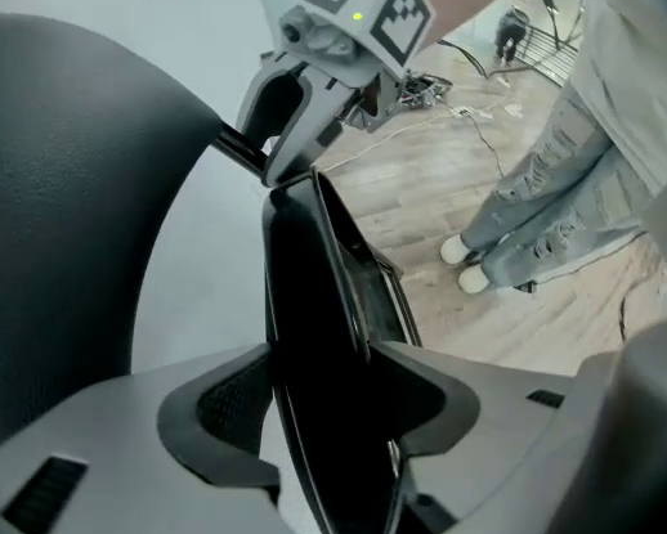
Tell me the distance from the viewpoint to the point at column 461, row 224.
=> The depth is 81.4cm.
Depth comparison between the point at column 488, row 243 and the point at column 316, row 102: which is farther?
=> Probably the point at column 488, row 243.
Depth estimate for the point at column 435, row 139, please.
=> Approximately 99.2cm.
